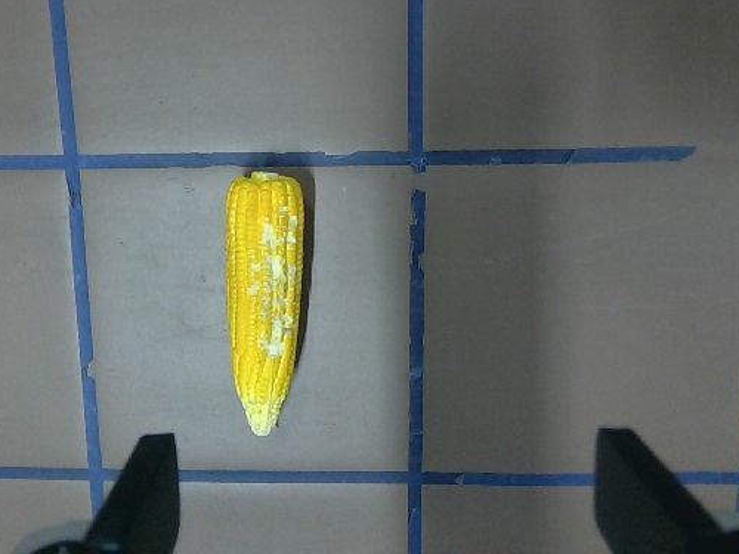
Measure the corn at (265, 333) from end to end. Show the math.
Real span ≈ 18.2 cm
Edge pixels: (265, 173), (265, 435)
Span in the image = 435 − 173 = 262 px
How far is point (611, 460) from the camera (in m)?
0.14
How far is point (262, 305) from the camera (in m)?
0.44
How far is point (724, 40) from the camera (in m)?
0.45
